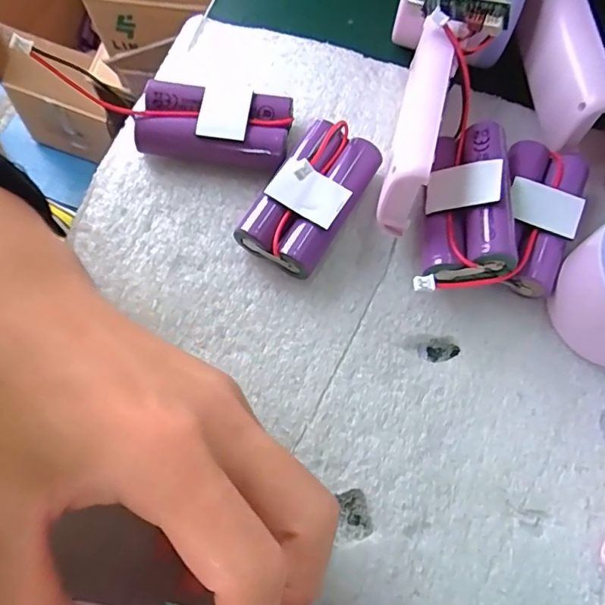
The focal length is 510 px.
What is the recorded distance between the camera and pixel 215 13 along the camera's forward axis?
0.276m

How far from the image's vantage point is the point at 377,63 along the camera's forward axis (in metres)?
0.264

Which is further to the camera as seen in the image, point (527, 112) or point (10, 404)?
point (527, 112)

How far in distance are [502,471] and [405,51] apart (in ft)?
0.694

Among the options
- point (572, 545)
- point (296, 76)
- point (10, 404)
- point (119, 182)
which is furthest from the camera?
point (296, 76)

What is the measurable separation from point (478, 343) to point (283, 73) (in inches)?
6.41

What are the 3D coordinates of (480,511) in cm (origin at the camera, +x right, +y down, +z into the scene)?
(6.6, 7.8, 19.1)

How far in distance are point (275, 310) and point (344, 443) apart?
0.060 m

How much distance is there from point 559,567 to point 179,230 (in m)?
0.197

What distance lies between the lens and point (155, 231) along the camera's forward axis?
0.220m

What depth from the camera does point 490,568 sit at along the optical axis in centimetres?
18.4

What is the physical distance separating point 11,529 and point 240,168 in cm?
16.2

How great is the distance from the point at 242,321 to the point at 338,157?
0.088 metres

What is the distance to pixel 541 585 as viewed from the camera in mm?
183

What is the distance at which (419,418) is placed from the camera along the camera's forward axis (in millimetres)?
202

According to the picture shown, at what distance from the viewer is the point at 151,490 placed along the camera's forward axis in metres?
0.123

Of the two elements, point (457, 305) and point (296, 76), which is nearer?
point (457, 305)

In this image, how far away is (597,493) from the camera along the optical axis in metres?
0.195

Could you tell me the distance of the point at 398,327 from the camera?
0.215m

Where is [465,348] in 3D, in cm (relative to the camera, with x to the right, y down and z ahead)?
(6.8, 1.9, 21.5)

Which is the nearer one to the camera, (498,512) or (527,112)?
(498,512)

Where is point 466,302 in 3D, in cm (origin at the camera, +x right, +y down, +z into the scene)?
(7.0, 0.0, 22.0)

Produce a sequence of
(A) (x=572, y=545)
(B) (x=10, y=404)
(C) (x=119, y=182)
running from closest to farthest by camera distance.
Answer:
(B) (x=10, y=404) < (A) (x=572, y=545) < (C) (x=119, y=182)
